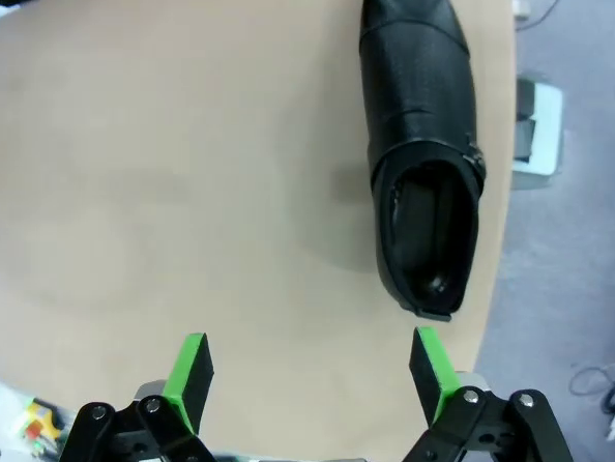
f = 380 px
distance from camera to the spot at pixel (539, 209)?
The spot at pixel (539, 209) lies at roughly 116.3 cm from the camera.
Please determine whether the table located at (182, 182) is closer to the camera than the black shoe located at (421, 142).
no
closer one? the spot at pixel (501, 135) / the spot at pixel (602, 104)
Measured from the camera, the closer of the spot at pixel (501, 135) and the spot at pixel (602, 104) is the spot at pixel (501, 135).
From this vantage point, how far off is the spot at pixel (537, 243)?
The spot at pixel (537, 243) has a depth from the camera of 120.0 cm.
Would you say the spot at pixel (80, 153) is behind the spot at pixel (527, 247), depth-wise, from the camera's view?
no
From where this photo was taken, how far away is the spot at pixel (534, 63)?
The camera is separated from the spot at pixel (534, 63) by 101.1 cm.
